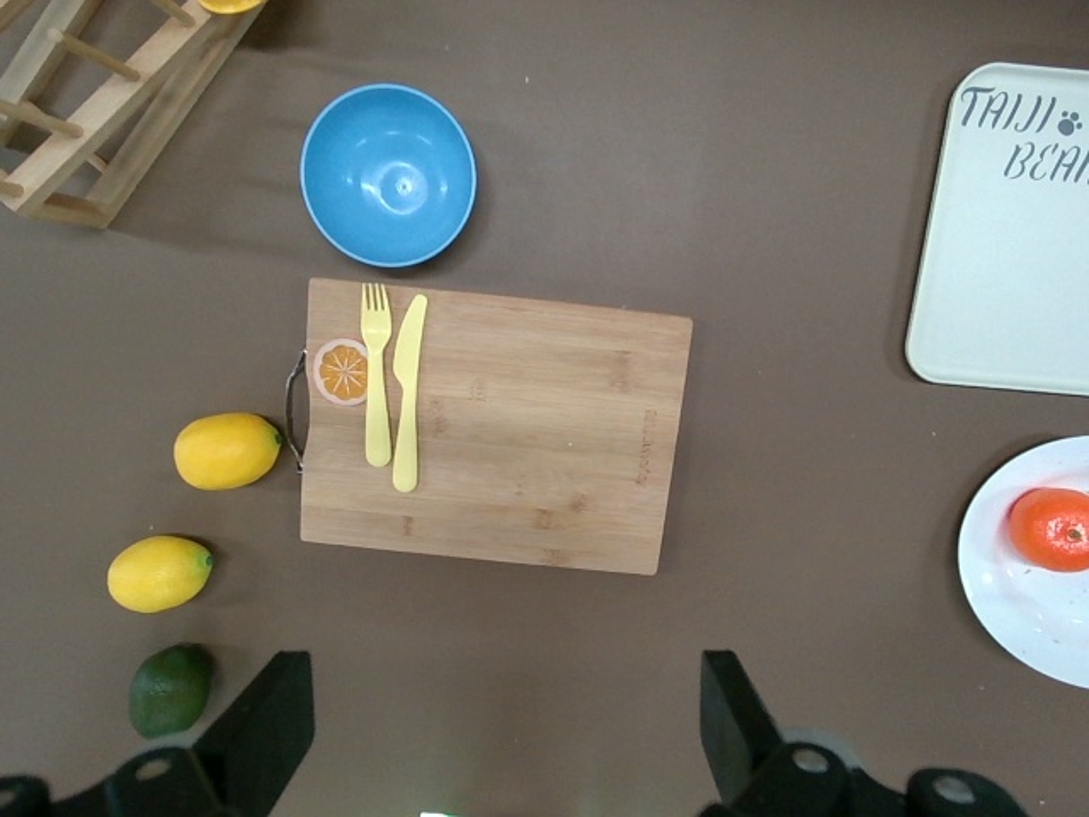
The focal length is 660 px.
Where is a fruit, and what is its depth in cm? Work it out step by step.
Position in the image: (225, 451)
Edge pixels: (224, 413), (232, 488)
Size in pixels = sqrt((232 - 224)^2 + (488 - 413)^2) = 75 px
Actual size ≈ 6.4 cm
Depth = focal length * actual size / size in pixels = 660 * 6.4 / 75 = 56.3 cm
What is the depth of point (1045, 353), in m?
0.596
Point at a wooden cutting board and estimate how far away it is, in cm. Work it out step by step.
Position in the image: (550, 400)
Edge pixels: (309, 409), (673, 445)
Size in pixels = sqrt((673 - 309)^2 + (445 - 409)^2) = 366 px
Actual size ≈ 32.3 cm
Depth = focal length * actual size / size in pixels = 660 * 32.3 / 366 = 58.2 cm
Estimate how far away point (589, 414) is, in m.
0.583
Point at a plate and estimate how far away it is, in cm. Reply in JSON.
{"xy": [1033, 608], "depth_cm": 63.2}
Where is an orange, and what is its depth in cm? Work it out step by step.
Position in the image: (342, 358)
Edge pixels: (340, 339), (340, 404)
Size in pixels = 404 - 339 = 65 px
Actual size ≈ 5.6 cm
Depth = focal length * actual size / size in pixels = 660 * 5.6 / 65 = 56.9 cm
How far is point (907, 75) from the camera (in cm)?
55.0
